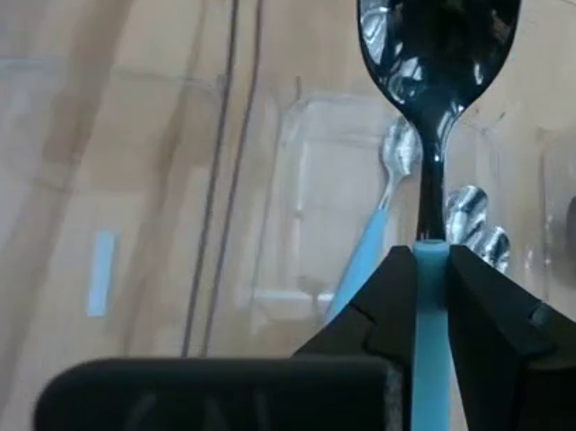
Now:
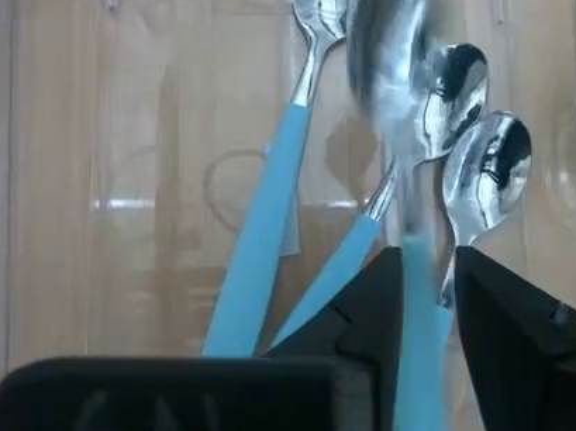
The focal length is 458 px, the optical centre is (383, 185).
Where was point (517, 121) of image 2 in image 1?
[503, 233]
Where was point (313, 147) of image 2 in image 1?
[386, 234]
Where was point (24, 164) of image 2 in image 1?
[229, 224]
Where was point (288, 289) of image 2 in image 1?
hidden
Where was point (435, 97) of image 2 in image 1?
[458, 213]
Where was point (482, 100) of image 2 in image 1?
[484, 219]
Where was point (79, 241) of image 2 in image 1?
[253, 271]
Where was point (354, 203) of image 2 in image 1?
hidden
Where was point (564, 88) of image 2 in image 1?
[530, 217]
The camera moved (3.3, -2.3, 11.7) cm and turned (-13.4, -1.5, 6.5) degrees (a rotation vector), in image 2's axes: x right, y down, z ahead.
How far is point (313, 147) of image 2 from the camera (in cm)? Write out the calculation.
In image 1: (386, 234)
Lens distortion: small
Without the rotation = (386, 234) rotated by (13.4, 1.5, -6.5) degrees = (397, 125)
Disparity in x = 397 - 313 = 84 px
Pixels from centre = 397 - 383 = 14 px
Depth = (focal length * move right - pixels from centre * move ahead) / disparity = (458 * 3.3 - 14 * 11.7) / 84 = (1511.4 - 163.8) / 84 = 1347.6 / 84 = 16.0 cm
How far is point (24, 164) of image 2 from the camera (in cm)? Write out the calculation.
In image 1: (229, 224)
Lens distortion: small
Without the rotation = (229, 224) rotated by (13.4, 1.5, -6.5) degrees = (241, 133)
Disparity in x = 241 - 24 = 217 px
Pixels from centre = 241 - 383 = -142 px
Depth = (focal length * move right - pixels from centre * move ahead) / disparity = (458 * 3.3 - (-142) * 11.7) / 217 = (1511.4 - (-1661.4)) / 217 = 3172.8 / 217 = 14.6 cm
